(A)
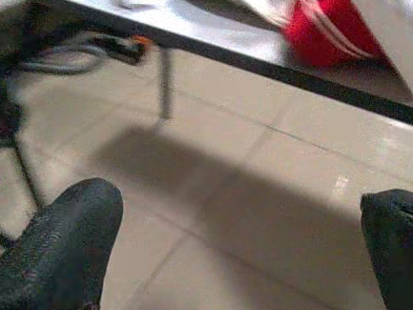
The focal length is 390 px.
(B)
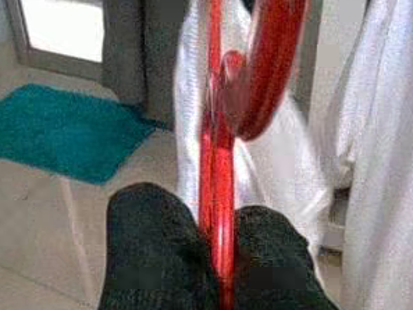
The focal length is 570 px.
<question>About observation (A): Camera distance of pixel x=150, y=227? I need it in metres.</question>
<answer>1.028</answer>
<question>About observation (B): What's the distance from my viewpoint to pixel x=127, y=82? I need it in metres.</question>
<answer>1.370</answer>
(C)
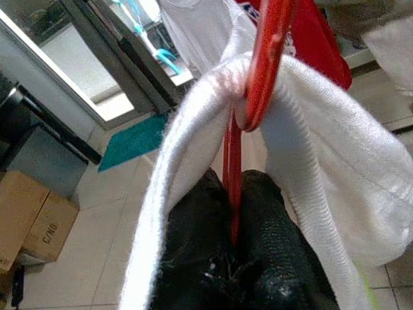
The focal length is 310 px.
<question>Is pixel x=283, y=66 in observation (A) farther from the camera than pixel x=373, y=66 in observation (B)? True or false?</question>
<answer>false</answer>
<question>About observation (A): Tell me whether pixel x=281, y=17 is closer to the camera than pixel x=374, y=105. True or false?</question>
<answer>false</answer>
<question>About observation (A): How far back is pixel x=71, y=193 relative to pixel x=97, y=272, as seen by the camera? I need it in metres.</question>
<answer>0.023</answer>
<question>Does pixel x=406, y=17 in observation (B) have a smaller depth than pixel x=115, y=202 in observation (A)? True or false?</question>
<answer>false</answer>
